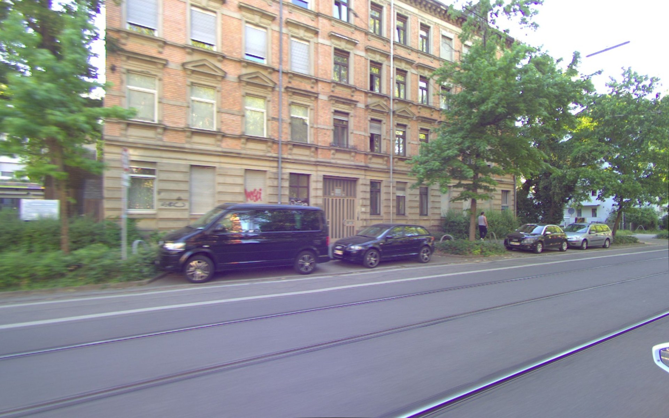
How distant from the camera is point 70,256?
809 cm

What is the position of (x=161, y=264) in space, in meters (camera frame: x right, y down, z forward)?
(-4.47, 1.28, 8.71)

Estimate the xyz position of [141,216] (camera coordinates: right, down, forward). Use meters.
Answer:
(-7.95, 0.21, 13.94)

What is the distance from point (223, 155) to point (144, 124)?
10.8 ft

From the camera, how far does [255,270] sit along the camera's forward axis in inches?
401

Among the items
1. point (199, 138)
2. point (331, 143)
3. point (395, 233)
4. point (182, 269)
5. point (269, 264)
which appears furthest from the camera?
point (331, 143)

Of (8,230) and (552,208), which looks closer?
(8,230)

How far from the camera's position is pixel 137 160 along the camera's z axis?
1400 centimetres

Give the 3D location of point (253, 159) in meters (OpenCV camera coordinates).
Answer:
(-3.96, -2.39, 16.36)

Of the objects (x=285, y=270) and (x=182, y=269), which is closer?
(x=182, y=269)

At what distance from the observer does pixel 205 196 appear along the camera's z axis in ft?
50.6

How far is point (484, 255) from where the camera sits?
48.1 feet

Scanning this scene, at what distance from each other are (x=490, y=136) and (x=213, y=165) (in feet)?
40.4

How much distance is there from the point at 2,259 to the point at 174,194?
24.2 ft

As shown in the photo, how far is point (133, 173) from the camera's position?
14.1 metres

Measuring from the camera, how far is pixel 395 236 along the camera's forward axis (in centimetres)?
1236

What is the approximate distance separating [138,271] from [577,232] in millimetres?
21947

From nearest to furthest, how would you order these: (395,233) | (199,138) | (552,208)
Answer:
(395,233)
(199,138)
(552,208)

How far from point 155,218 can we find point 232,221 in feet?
18.1

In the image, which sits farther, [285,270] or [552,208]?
[552,208]

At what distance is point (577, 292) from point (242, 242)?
771 cm

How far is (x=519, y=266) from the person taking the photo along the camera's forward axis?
406 inches

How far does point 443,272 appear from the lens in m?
9.31
